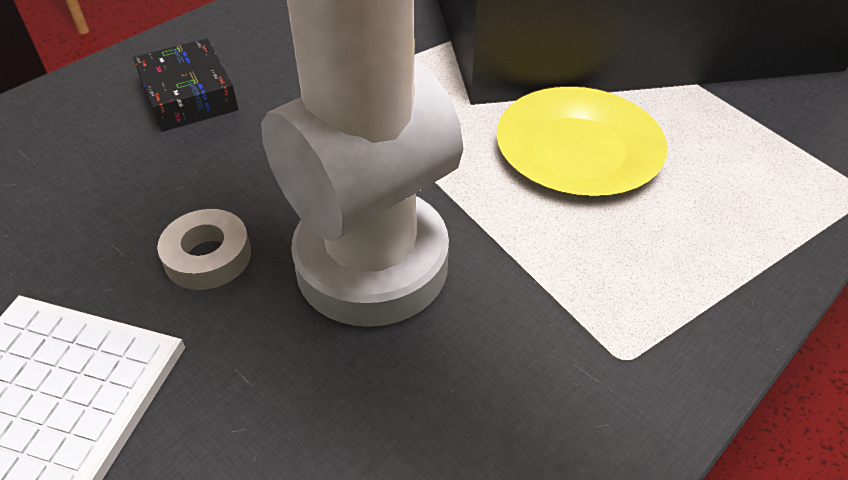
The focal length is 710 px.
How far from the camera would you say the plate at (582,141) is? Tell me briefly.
Roughly 63.0 centimetres from the viewpoint.
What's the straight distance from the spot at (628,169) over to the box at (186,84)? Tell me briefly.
40.0 centimetres or so.
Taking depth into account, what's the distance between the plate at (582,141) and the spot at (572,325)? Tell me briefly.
approx 19.7 centimetres
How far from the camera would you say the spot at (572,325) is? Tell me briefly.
I'd say 50.4 centimetres.
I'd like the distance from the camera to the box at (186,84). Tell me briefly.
It's roughly 64.9 centimetres from the lens.
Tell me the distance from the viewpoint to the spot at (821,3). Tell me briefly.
The depth is 64.6 centimetres.
